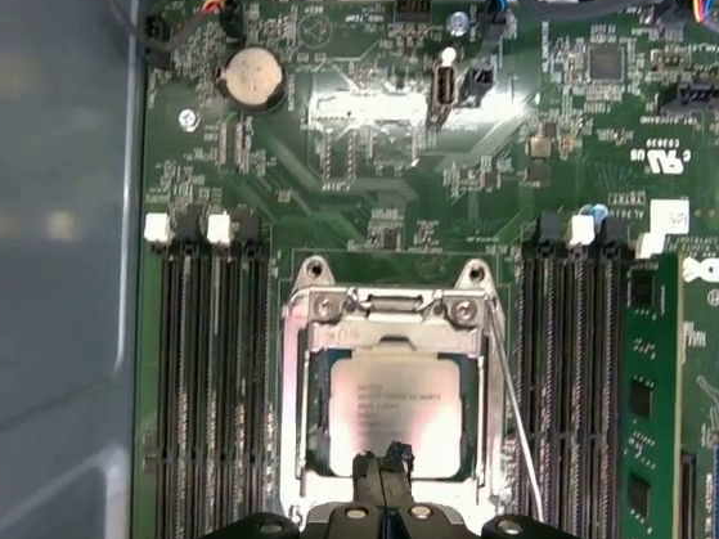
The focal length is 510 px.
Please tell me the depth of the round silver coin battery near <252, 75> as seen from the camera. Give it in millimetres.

approx. 174 millimetres

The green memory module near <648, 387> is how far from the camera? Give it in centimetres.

approx. 15.7 centimetres

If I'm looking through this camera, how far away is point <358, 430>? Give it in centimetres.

approx. 17.0 centimetres

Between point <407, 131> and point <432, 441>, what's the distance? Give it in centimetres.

approx. 10.6 centimetres

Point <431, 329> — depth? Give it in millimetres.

approx. 172 millimetres

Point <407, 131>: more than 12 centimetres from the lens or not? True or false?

true

